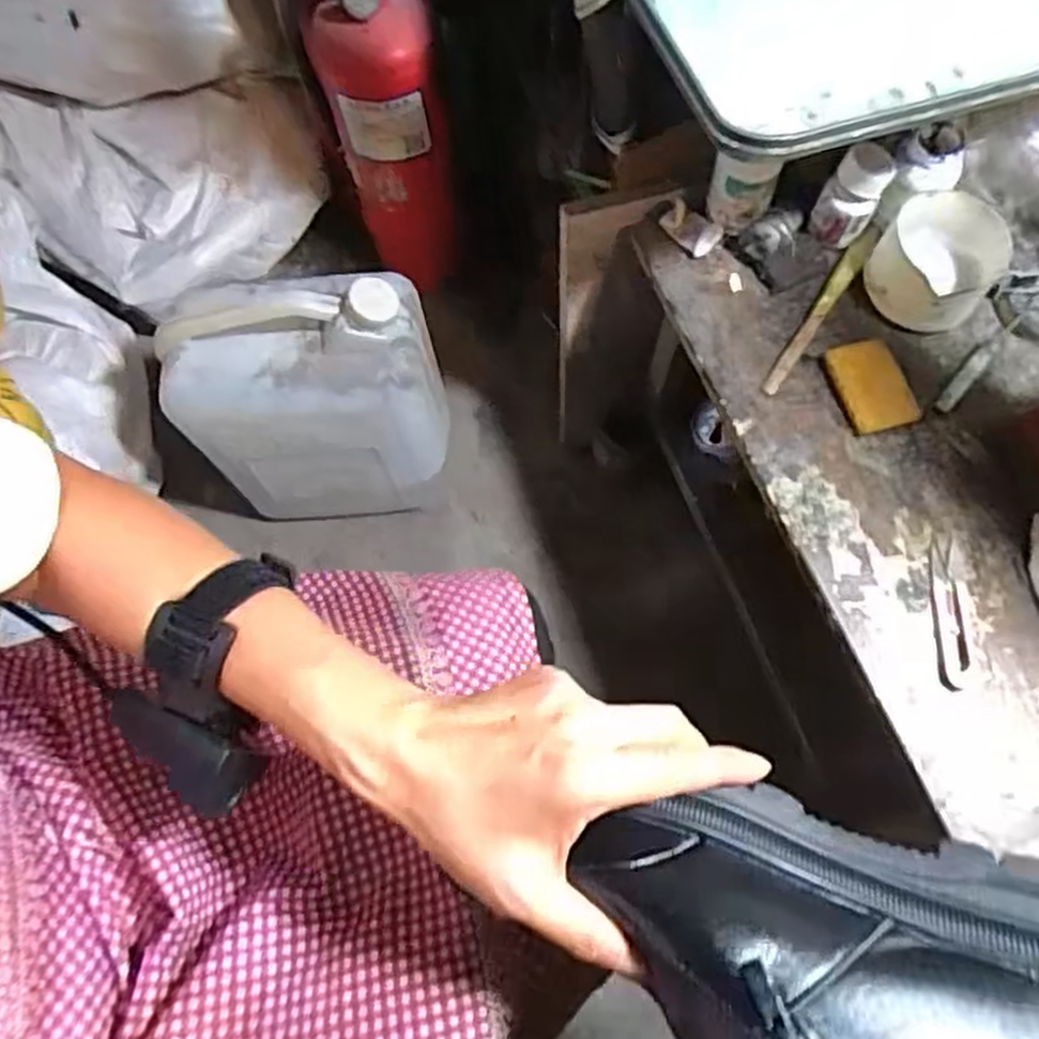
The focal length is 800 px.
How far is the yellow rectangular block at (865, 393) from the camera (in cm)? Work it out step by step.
Edge pixels: (850, 343), (893, 430)
Physical size across the view ~ 7.2 cm
Size in the image = sqrt((893 - 850)**2 + (430 - 343)**2) = 97 px
Distance = focal length * physical size / size in the image = 800 * 7.2 / 97 = 59.4 cm
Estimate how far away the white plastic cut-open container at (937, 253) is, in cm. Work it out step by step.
Edge pixels: (982, 199), (893, 325)
Physical size across the view ~ 11.9 cm
Size in the image = sqrt((982 - 893)**2 + (325 - 199)**2) = 154 px
Distance = focal length * physical size / size in the image = 800 * 11.9 / 154 = 61.8 cm
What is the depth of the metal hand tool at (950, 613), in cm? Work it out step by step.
Edge pixels: (937, 535), (958, 692)
Physical size across the view ~ 10.5 cm
Size in the image = sqrt((958 - 937)**2 + (692 - 535)**2) = 158 px
Distance = focal length * physical size / size in the image = 800 * 10.5 / 158 = 53.2 cm
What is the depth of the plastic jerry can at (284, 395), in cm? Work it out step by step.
Edge pixels: (157, 391), (445, 391)
Physical size across the view ~ 29.7 cm
Size in the image = 445 - 157 = 288 px
Distance = focal length * physical size / size in the image = 800 * 29.7 / 288 = 82.5 cm
